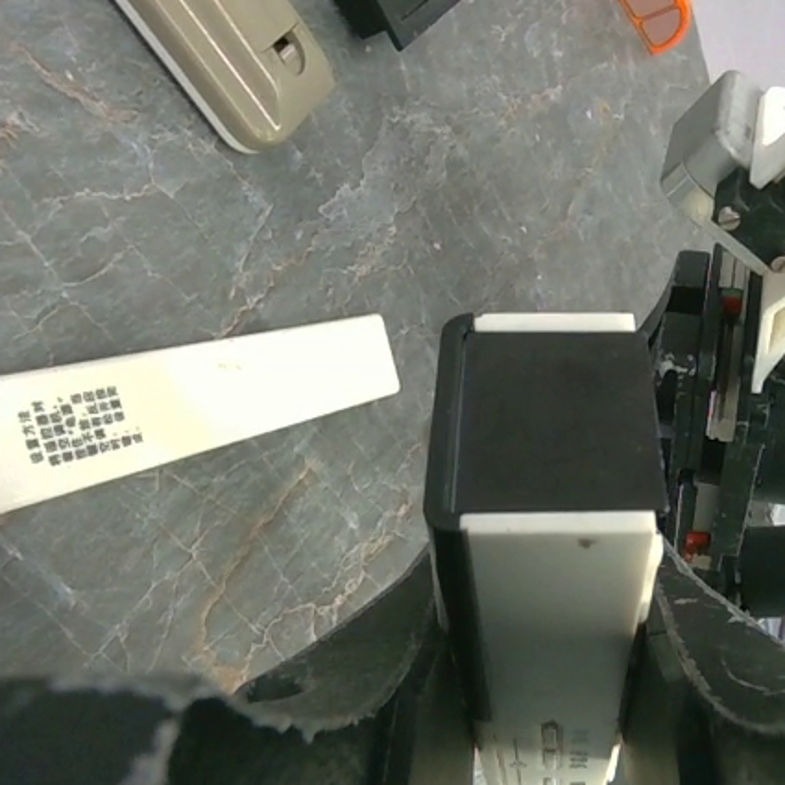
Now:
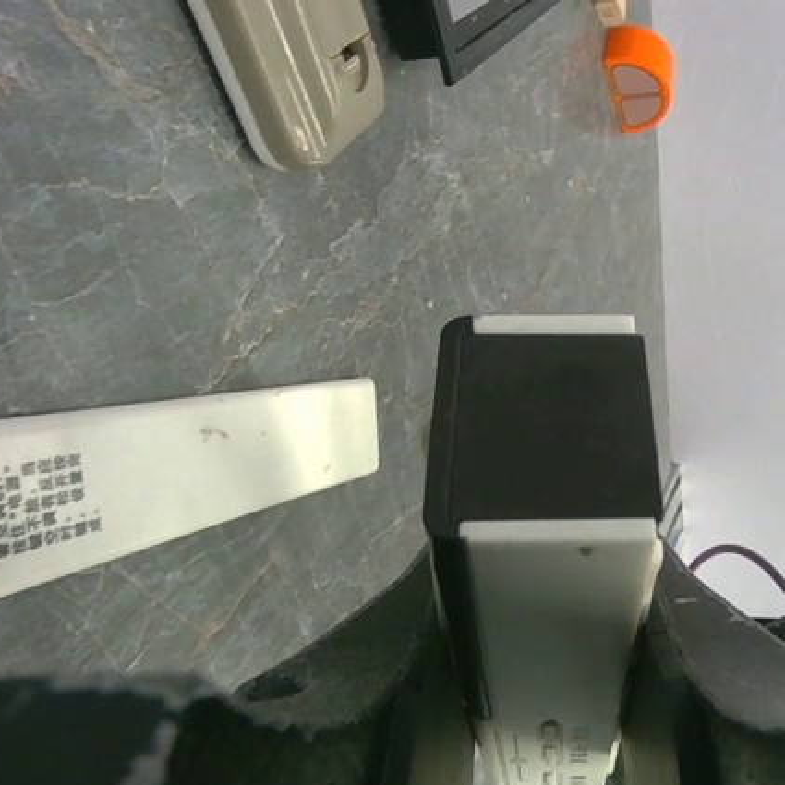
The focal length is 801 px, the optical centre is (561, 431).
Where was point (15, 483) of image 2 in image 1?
[68, 409]
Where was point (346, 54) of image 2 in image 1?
[278, 45]
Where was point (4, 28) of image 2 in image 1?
[3, 91]
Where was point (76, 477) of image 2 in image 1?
[116, 404]
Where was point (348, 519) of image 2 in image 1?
[380, 433]
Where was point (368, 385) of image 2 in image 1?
[378, 321]
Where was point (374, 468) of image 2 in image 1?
[396, 390]
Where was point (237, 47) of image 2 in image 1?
[186, 62]
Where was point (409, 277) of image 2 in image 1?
[408, 225]
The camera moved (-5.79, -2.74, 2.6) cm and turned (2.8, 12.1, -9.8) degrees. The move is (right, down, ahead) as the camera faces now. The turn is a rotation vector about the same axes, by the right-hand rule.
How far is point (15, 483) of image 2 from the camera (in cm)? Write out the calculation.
In image 1: (68, 409)
Lens distortion: small
Without the rotation = (68, 409) rotated by (-2.8, -12.1, 9.8) degrees = (-191, 333)
Disparity in x = -191 − 15 = -206 px
Pixels from centre = -191 − 561 = -752 px
Depth = (focal length × move right − pixels from centre × move ahead) / disparity = (801 × (-5.79) − (-752) × 2.6) / (-206) = (-4637.79 − (-1955.2)) / (-206) = -2682.59 / (-206) = 13.0 cm
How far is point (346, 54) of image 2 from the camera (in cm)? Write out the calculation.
In image 1: (278, 45)
Lens distortion: small
Without the rotation = (278, 45) rotated by (-2.8, -12.1, 9.8) degrees = (155, -1)
Disparity in x = 155 − 346 = -191 px
Pixels from centre = 155 − 561 = -406 px
Depth = (focal length × move right − pixels from centre × move ahead) / disparity = (801 × (-5.79) − (-406) × 2.6) / (-191) = (-4637.79 − (-1055.6)) / (-191) = -3582.19 / (-191) = 18.8 cm
